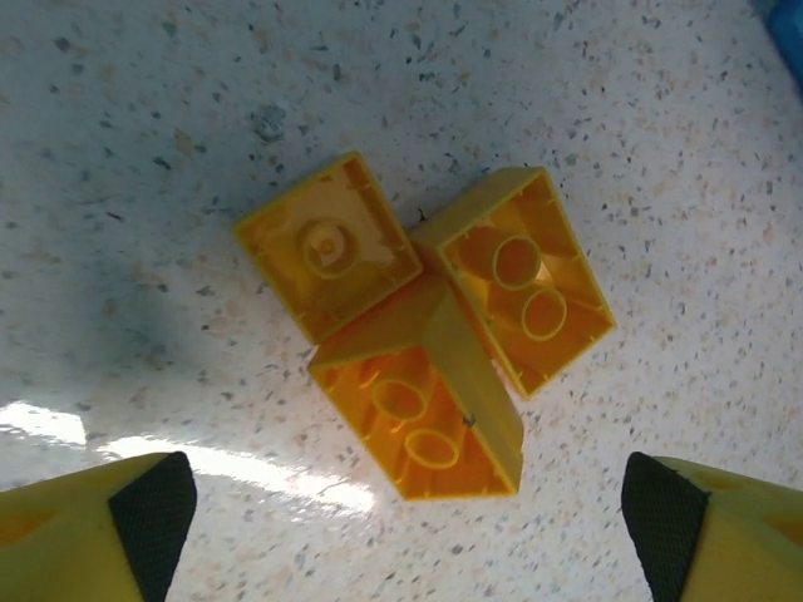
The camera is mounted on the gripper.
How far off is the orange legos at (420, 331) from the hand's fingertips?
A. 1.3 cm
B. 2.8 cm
B. 2.8 cm
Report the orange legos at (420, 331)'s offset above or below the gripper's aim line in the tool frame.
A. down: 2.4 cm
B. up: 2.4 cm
B. up: 2.4 cm
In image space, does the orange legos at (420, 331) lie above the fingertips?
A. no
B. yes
B. yes
